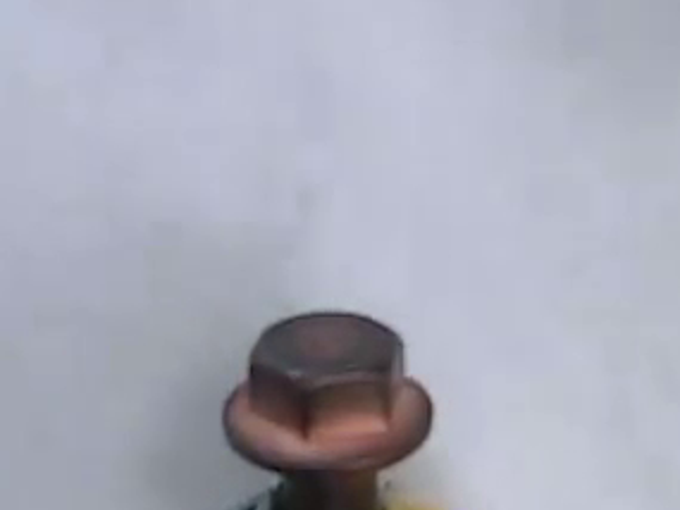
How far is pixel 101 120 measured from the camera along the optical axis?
0.134m

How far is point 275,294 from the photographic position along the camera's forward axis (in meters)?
0.134

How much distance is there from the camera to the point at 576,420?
0.132 m

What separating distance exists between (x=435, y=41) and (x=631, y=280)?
0.122 ft

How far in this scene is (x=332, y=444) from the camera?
10.8 cm

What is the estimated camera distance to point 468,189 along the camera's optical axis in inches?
5.15

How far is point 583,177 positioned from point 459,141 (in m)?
0.015

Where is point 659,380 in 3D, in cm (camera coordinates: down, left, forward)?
(1.5, -3.9, 13.1)

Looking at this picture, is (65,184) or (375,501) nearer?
(375,501)

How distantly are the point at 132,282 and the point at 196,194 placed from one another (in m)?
0.014

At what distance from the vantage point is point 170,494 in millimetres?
139

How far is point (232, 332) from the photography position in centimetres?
13.6

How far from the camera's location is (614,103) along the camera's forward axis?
0.128 metres

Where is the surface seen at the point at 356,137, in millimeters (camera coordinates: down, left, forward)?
(-14, -2, 131)

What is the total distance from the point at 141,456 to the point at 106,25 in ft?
0.177
